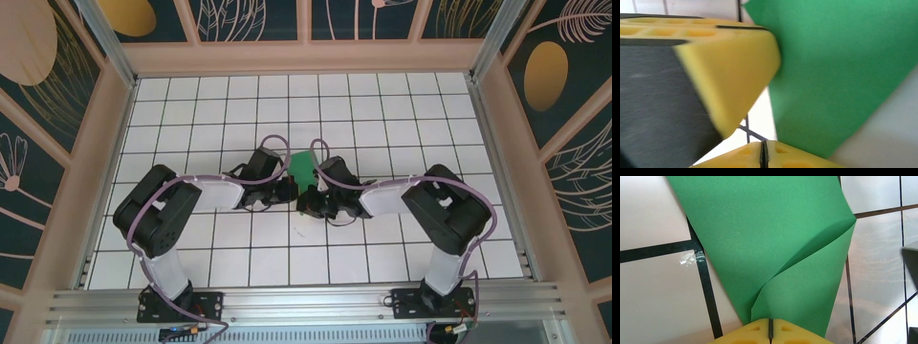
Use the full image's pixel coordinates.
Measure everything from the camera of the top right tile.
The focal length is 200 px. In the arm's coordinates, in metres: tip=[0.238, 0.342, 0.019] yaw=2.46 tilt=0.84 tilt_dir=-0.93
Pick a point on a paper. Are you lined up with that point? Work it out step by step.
Paper: pixel (839, 47)
Spot straight below the gripper: (777, 143)
Offset right in the picture ≈ 0.029 m
Offset up in the picture ≈ 0.050 m
Picture right, in the arm's axes = (cos(yaw), sin(yaw)) = (cos(2.46), sin(2.46)) = (-0.777, 0.630)
Picture up, in the arm's axes = (-sin(yaw), cos(yaw)) = (-0.630, -0.777)
Move = offset right · picture right + offset up · picture up = 0.029 · (-0.777, 0.630) + 0.050 · (-0.630, -0.777) = (-0.054, -0.021) m
Target = tip + move = (0.238, 0.342) + (-0.054, -0.021) = (0.184, 0.321) m
Length of the move = √((-0.054)² + (-0.021)²) = 0.058 m
Lined up (within 0.02 m)? 0.058 ≥ 0.02, so no
